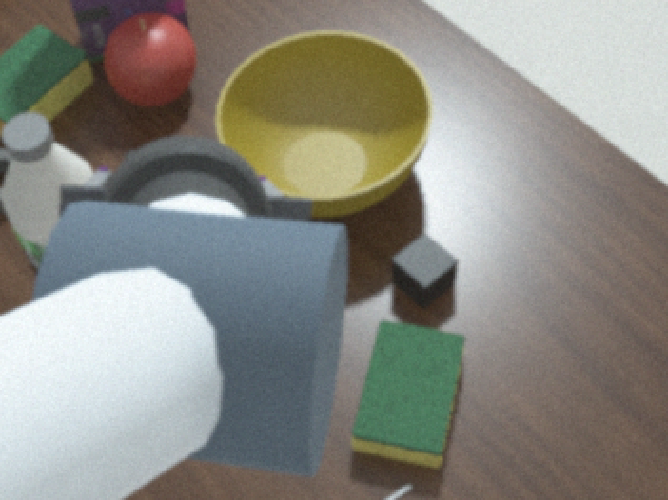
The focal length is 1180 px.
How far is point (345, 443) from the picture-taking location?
2.697 feet

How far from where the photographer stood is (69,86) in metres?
0.98

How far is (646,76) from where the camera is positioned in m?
1.90

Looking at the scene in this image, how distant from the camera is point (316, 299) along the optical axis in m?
0.36

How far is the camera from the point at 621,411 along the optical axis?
2.730 ft

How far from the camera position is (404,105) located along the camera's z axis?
939 mm

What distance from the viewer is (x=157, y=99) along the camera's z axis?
0.96 meters
